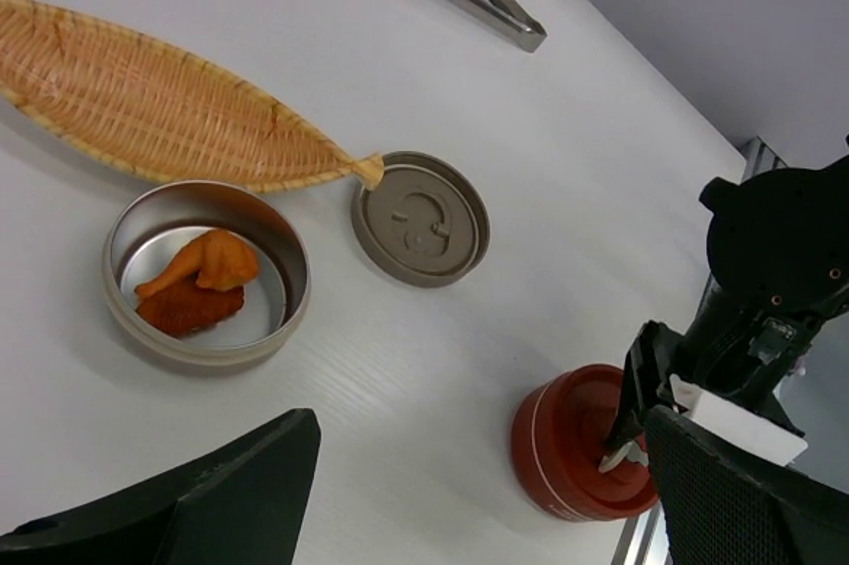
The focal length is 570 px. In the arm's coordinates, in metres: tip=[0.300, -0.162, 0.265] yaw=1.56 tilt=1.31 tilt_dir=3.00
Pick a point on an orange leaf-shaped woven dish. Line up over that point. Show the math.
Orange leaf-shaped woven dish: at (134, 100)
Where the gripper would land: (304, 521)
Offset right in the picture ≈ -0.150 m
Offset up in the picture ≈ 0.264 m
Picture right, in the arm's axes = (cos(yaw), sin(yaw)) = (cos(1.56), sin(1.56)) = (0.011, 1.000)
Picture up, in the arm's axes = (-sin(yaw), cos(yaw)) = (-1.000, 0.011)
Move = offset right × picture right + offset up × picture up = -0.150 × (0.011, 1.000) + 0.264 × (-1.000, 0.011) = (-0.266, -0.147) m
New position = tip + move = (0.300, -0.162) + (-0.266, -0.147) = (0.034, -0.309) m
Length of the move = √((-0.266)² + (-0.147)²) = 0.304 m
Lined up already (within 0.02 m)? 0.304 ≥ 0.02, so no
